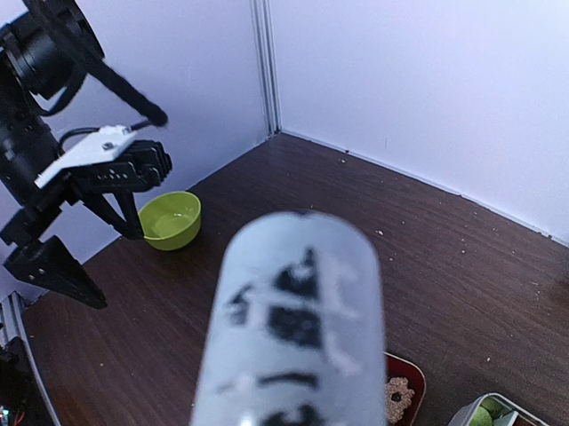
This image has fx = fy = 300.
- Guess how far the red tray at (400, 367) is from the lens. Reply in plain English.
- Maybe 28.5 cm.
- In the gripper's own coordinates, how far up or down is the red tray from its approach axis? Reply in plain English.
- Go 18.5 cm down.
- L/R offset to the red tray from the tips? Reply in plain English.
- 12.0 cm to the right or so.
